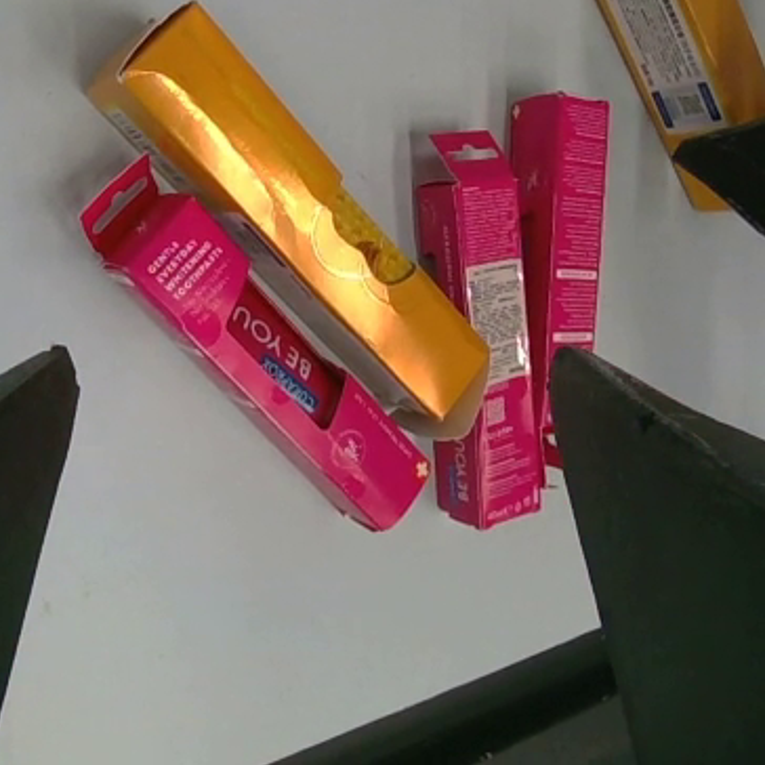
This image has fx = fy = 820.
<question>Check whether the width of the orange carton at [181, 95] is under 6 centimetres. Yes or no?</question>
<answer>yes</answer>
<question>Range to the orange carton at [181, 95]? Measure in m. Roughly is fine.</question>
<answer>0.27 metres</answer>
